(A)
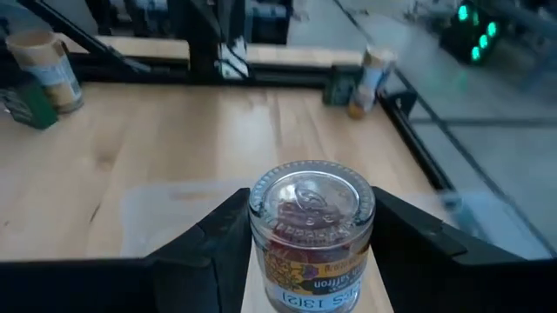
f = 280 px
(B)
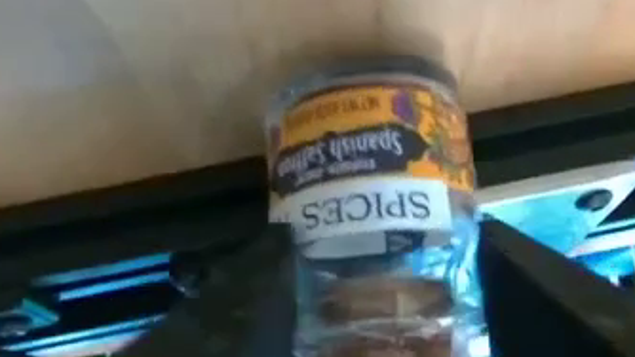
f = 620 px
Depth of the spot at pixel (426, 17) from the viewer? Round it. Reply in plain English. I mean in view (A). Roughly 3.8m from the viewpoint.
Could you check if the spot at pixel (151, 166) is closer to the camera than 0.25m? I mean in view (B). yes
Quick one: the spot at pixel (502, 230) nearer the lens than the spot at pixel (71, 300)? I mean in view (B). yes
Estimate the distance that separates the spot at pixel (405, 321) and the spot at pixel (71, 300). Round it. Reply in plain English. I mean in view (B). Looks like 0.1m.
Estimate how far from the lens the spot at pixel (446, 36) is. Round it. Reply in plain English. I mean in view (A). The camera is 3.1m from the spot at pixel (446, 36).
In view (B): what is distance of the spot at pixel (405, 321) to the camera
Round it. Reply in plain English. It's roughly 0.1m from the lens.
